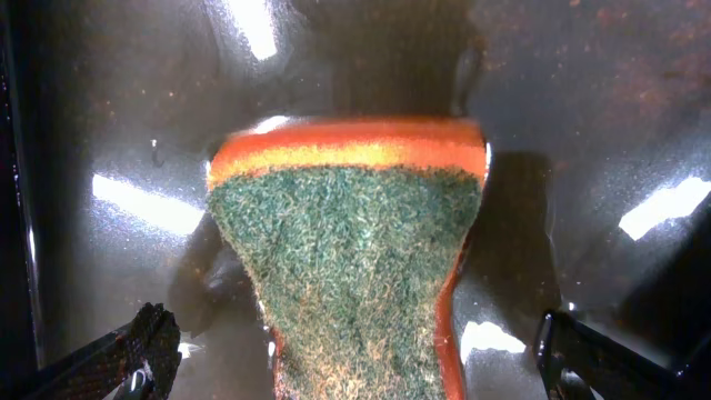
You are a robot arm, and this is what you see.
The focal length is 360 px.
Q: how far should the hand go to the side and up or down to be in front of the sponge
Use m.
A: Centering the claw on the sponge means moving it 0.002 metres to the left and 0.038 metres up.
